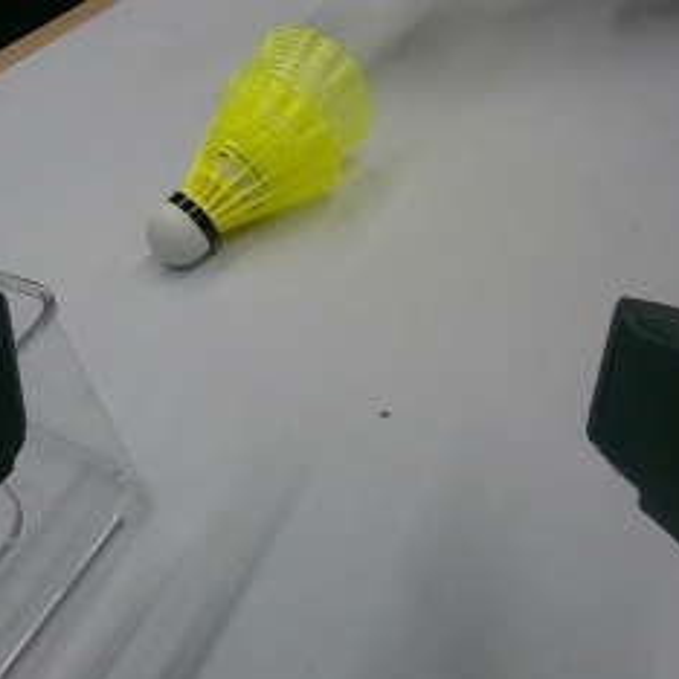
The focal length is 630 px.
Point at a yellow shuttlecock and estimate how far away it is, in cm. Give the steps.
Position in the image: (291, 120)
Opposite edges: (209, 127), (318, 193)
Size in the image = sqrt((318 - 209)^2 + (193 - 127)^2) = 127 px
Real size: about 5.4 cm
Depth = focal length * real size / size in the image = 630 * 5.4 / 127 = 26.8 cm
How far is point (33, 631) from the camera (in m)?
0.166
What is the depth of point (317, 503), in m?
0.180
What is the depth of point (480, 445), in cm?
18.5
